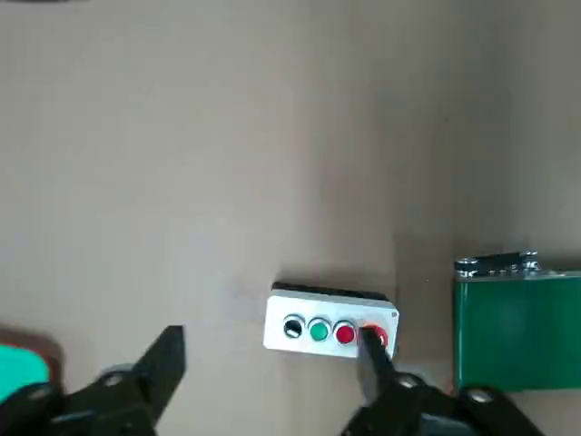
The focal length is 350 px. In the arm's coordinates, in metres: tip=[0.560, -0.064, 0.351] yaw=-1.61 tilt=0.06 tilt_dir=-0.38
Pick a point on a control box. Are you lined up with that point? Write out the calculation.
Control box: at (332, 327)
Spot straight below the gripper: (285, 239)
Error right in the picture ≈ 0.060 m
Error up in the picture ≈ -0.106 m
Picture right, in the arm's axes = (cos(yaw), sin(yaw)) = (cos(-1.61), sin(-1.61)) = (-0.039, -0.999)
Picture up, in the arm's axes = (-sin(yaw), cos(yaw)) = (0.999, -0.039)
Move = error right × picture right + error up × picture up = 0.060 × (-0.039, -0.999) + (-0.106) × (0.999, -0.039) = (-0.108, -0.056) m
New position = tip + move = (0.560, -0.064) + (-0.108, -0.056) = (0.452, -0.120) m
Length of the move = √((-0.108)² + (-0.056)²) = 0.122 m
Lined up (within 0.02 m)? 0.122 ≥ 0.02, so no
